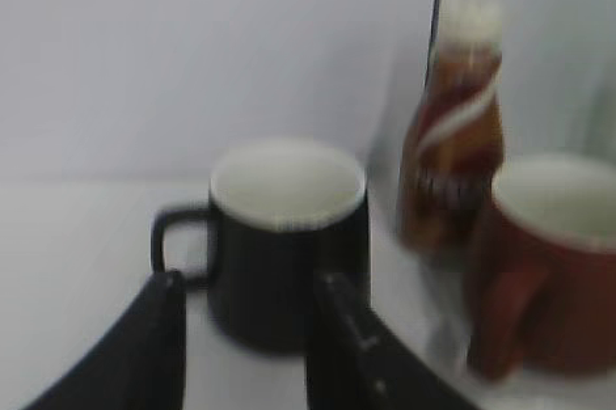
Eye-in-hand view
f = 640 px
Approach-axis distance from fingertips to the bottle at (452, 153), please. 237mm
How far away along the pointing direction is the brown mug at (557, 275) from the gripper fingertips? 146mm
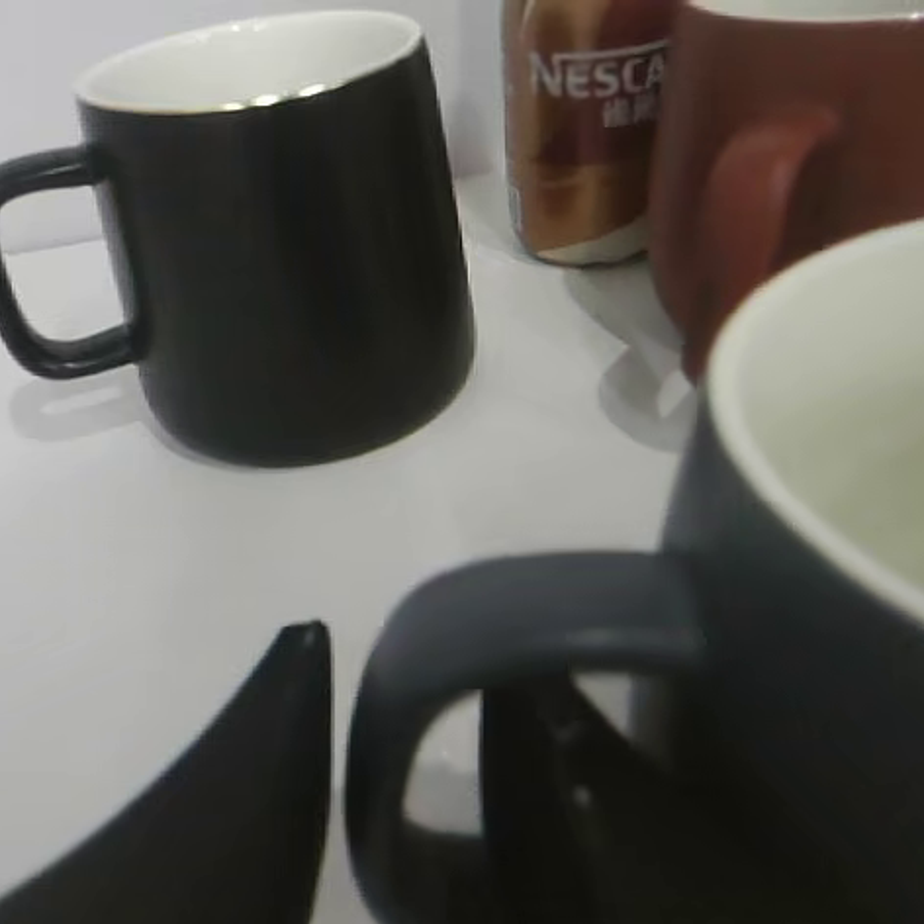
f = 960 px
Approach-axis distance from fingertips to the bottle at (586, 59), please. 188mm
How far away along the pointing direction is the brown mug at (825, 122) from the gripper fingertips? 101mm
